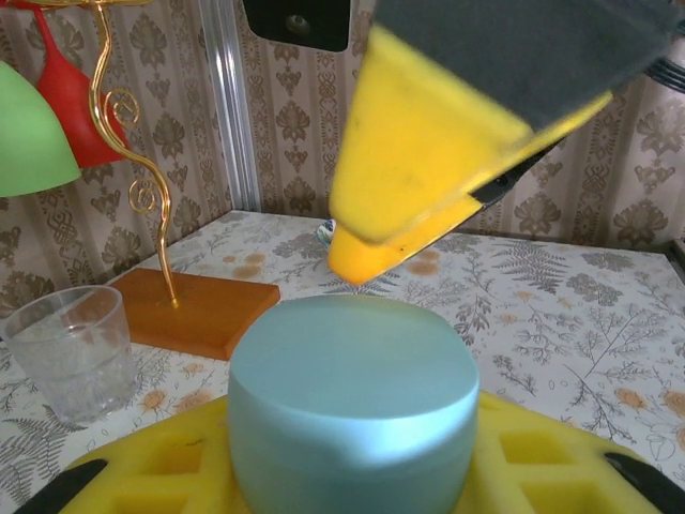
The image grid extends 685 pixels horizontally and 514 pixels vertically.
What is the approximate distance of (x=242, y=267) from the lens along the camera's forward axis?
58.7 cm

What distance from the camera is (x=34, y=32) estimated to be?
1.519 feet

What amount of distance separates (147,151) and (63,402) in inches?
16.19

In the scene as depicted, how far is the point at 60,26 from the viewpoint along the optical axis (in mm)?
487

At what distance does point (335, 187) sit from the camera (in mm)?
88

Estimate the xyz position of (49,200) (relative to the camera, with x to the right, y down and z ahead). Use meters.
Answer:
(-0.358, -0.069, 0.499)

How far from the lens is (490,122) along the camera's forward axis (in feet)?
0.234

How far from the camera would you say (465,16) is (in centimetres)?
7.4

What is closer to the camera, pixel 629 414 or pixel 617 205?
pixel 629 414

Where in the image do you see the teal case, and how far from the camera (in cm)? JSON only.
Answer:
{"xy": [353, 396], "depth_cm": 5.3}

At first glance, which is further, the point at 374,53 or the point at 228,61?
the point at 228,61

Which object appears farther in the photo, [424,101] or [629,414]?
[629,414]

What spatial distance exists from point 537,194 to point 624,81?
2.058ft

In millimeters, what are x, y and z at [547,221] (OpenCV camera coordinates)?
(319, -58, 658)

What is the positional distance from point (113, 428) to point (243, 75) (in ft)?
2.044

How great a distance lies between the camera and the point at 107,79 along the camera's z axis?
549 millimetres

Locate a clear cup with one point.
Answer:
(70, 348)

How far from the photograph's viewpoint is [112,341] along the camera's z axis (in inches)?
13.15
